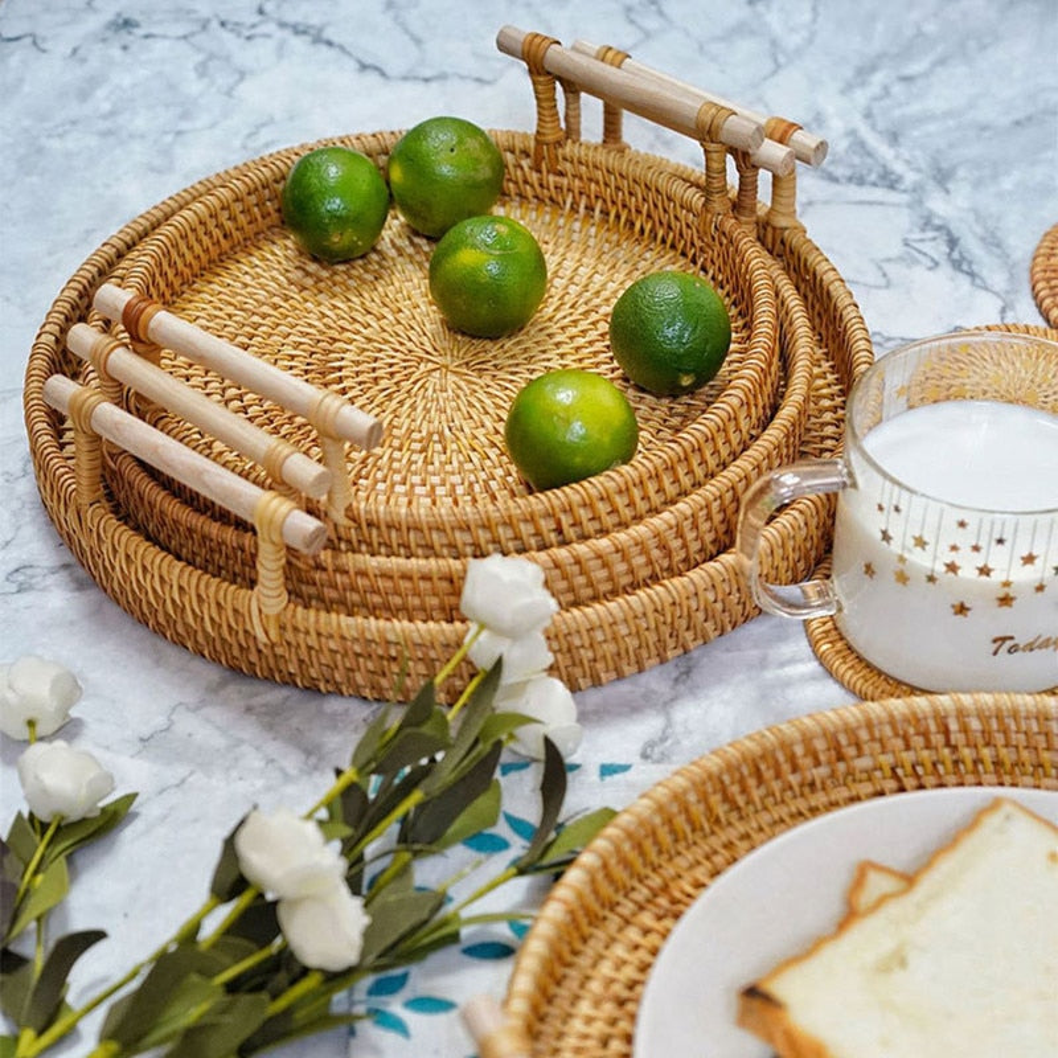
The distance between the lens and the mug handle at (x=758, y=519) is 31 inches.
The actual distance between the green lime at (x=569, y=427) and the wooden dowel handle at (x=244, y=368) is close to 4 inches.
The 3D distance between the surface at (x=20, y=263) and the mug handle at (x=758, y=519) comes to 15 inches.
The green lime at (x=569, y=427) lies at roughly 32 inches from the camera.
